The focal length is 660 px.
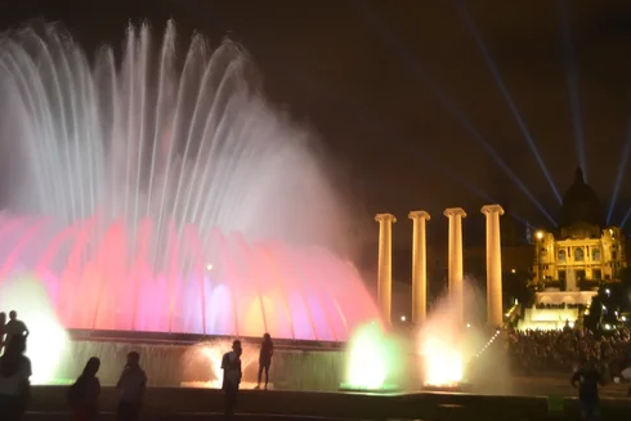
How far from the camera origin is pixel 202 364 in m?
18.8

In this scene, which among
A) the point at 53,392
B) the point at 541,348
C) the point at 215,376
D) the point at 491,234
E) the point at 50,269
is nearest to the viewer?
the point at 53,392

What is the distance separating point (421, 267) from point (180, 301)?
4337 centimetres

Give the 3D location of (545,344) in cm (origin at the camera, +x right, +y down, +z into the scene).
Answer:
(1302, 759, 3702)

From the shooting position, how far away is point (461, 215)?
6602 cm

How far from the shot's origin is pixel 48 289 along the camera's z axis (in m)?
24.8

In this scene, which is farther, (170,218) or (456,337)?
(456,337)

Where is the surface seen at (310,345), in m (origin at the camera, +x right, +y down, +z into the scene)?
(-0.13, 4.10, 19.97)

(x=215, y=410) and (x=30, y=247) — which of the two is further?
(x=30, y=247)

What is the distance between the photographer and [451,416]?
13.9 meters

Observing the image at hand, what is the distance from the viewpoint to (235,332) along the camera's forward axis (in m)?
27.5

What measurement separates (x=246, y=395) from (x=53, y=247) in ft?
53.3

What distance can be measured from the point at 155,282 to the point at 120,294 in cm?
176

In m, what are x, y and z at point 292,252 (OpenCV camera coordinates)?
(-1.06, 2.01, 31.20)

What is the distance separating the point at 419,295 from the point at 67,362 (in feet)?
170

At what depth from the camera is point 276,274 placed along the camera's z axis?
28.5m

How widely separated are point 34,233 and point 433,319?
4719cm

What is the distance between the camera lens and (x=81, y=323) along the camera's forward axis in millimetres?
24078

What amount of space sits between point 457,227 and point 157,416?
55689 millimetres

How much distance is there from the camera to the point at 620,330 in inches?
1877

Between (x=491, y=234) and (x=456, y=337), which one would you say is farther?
(x=491, y=234)

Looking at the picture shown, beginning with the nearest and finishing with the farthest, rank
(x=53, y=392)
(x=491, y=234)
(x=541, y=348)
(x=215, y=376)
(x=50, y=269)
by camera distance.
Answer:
(x=53, y=392), (x=215, y=376), (x=50, y=269), (x=541, y=348), (x=491, y=234)

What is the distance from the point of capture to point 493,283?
62.8 m
